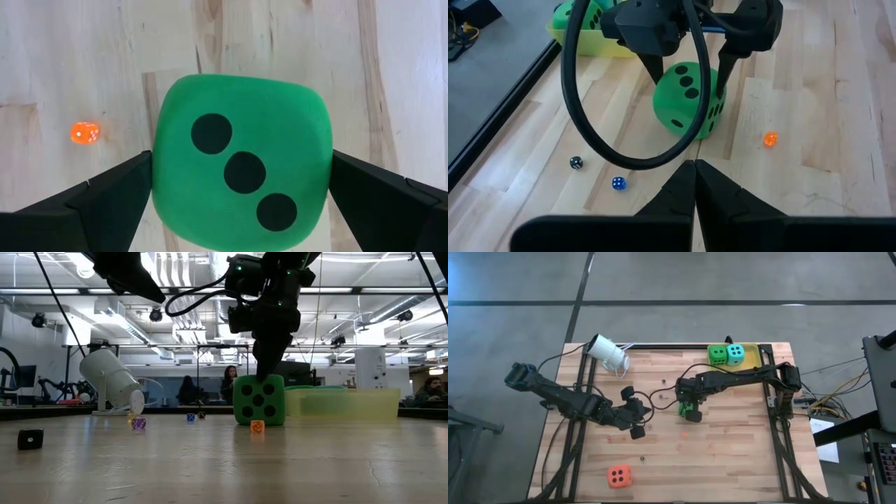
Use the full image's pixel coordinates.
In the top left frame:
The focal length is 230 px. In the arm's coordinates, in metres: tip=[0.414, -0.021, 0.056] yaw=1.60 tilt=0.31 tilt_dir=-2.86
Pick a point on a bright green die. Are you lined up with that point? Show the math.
Bright green die: at (241, 140)
Going straight down, the gripper lands at: (245, 164)
Error right in the picture ≈ -0.002 m
Error up in the picture ≈ 0.013 m
Picture right, in the arm's axes = (cos(yaw), sin(yaw)) = (cos(1.60), sin(1.60)) = (-0.029, 1.000)
Picture up, in the arm's axes = (-sin(yaw), cos(yaw)) = (-1.000, -0.029)
Move = error right × picture right + error up × picture up = -0.002 × (-0.029, 1.000) + 0.013 × (-1.000, -0.029) = (-0.013, -0.002) m
Goal = tip + move = (0.414, -0.021) + (-0.013, -0.002) = (0.401, -0.023) m
Length of the move = √((-0.013)² + (-0.002)²) = 0.013 m
Lined up (within 0.02 m)? 0.013 < 0.02, so yes
